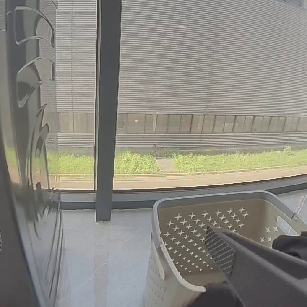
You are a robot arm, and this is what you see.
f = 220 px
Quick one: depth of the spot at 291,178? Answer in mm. 1251 millimetres.
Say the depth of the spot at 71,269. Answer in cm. 69.4 centimetres.
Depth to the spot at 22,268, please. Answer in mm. 254 millimetres.
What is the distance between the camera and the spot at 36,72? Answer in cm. 26.1 centimetres.
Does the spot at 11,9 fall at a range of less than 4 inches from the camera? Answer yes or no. No.
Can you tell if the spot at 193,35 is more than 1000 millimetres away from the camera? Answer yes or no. No.
